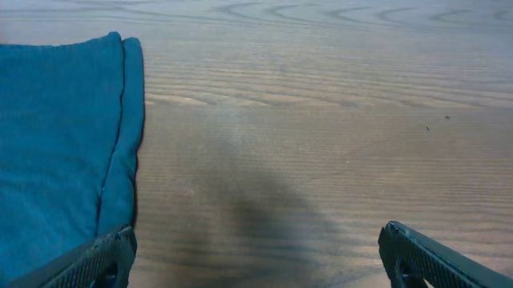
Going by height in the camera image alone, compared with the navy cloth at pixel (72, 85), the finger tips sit lower.
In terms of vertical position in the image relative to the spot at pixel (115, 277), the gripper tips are further up.
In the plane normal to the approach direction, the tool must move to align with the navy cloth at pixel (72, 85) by 219 mm left and 1 mm up.
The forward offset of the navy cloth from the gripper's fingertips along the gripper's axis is 232 mm.
